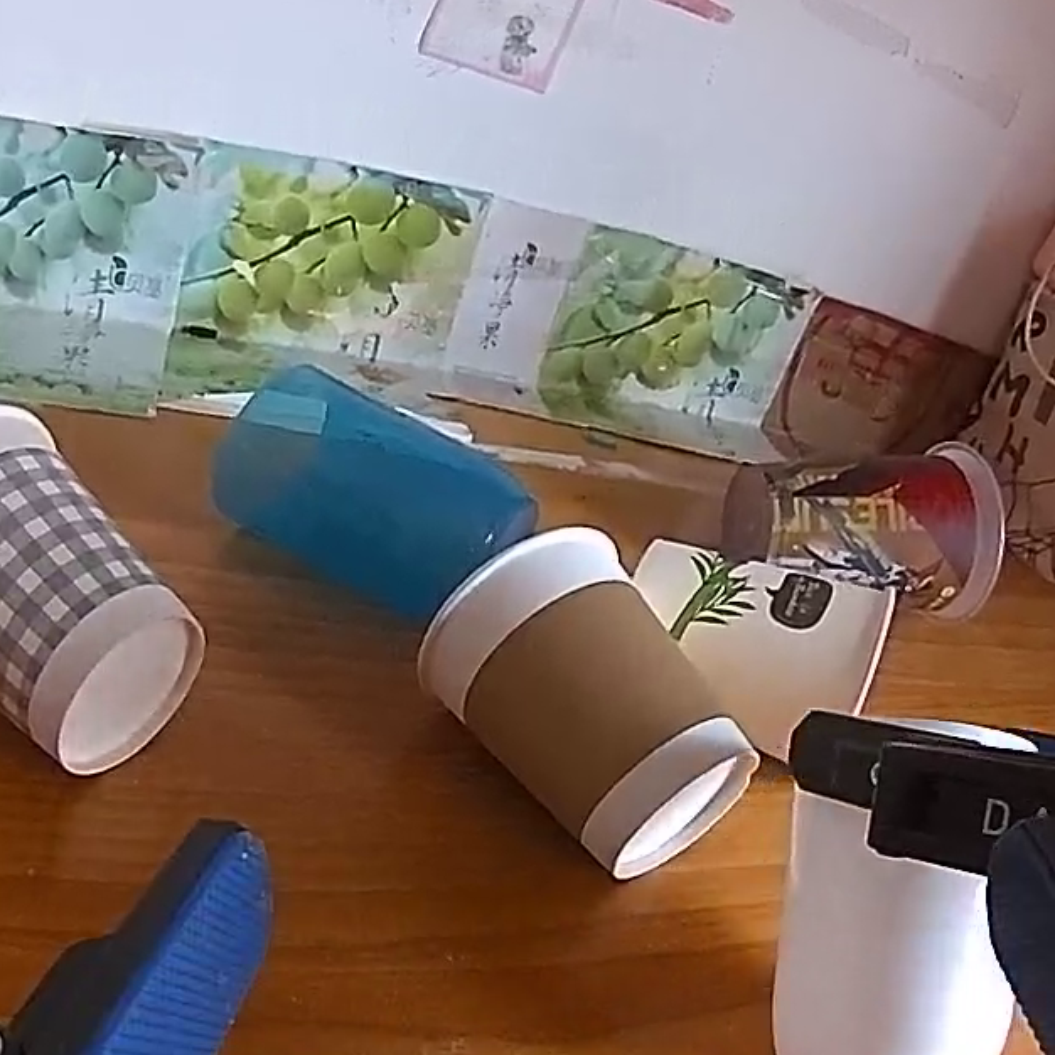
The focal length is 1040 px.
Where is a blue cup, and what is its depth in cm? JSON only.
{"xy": [395, 511], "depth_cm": 33.4}
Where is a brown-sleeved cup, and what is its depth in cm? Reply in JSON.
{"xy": [545, 647], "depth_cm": 27.7}
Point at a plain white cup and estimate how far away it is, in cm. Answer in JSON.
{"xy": [890, 990], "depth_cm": 20.2}
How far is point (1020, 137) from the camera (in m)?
0.607
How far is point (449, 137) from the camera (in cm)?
49.8
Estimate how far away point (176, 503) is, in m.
0.368
